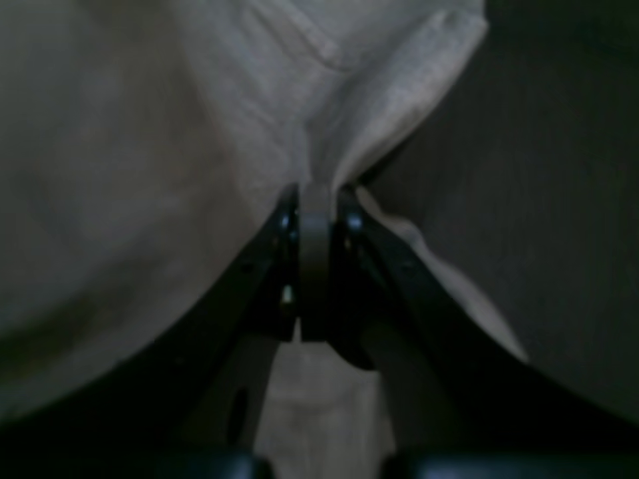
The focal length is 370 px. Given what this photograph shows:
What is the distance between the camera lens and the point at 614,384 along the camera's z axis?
0.179 meters

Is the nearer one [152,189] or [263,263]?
[263,263]

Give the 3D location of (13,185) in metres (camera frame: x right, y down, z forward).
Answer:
(-0.135, -0.024, 0.162)

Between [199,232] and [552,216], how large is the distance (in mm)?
155

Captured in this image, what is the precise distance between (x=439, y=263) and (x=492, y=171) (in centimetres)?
4.7

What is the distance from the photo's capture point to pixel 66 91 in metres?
0.155

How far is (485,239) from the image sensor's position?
0.164m

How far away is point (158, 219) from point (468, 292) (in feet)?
0.460

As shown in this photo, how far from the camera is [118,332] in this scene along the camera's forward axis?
157mm

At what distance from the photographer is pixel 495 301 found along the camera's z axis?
0.558 ft

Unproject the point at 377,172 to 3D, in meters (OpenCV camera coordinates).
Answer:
(0.025, -0.029, 0.160)

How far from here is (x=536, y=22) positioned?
149 millimetres

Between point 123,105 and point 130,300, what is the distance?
81 millimetres

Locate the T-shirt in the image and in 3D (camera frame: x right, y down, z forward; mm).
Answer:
[99,167], at (-95, -31, 159)

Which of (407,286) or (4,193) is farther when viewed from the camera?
(4,193)

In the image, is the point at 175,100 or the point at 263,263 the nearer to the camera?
the point at 263,263

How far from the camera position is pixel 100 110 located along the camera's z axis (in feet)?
0.510

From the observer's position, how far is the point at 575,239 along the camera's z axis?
16.5 centimetres
